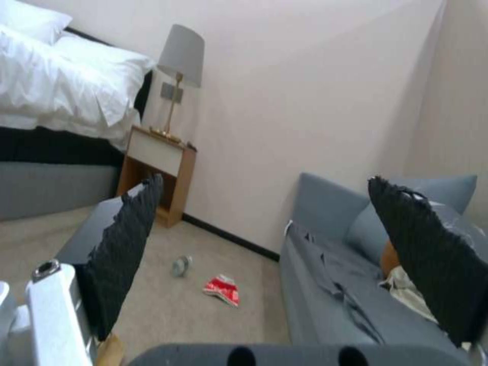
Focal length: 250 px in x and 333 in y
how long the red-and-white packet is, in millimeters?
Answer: 147
